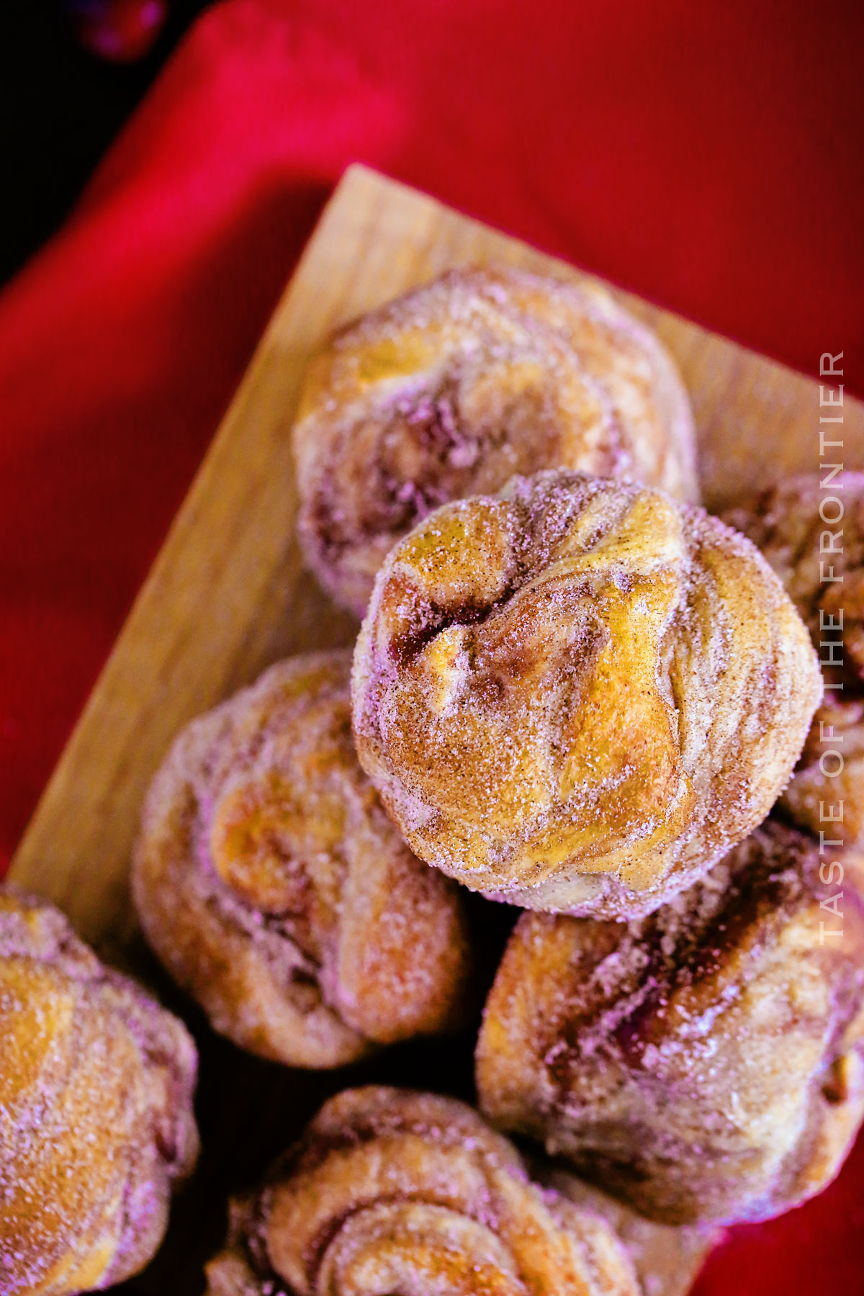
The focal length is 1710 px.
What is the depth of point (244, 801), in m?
0.358
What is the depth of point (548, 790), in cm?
27.9
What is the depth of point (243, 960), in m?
0.366
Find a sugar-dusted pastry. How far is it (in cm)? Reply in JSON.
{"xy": [578, 693], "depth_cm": 27.5}
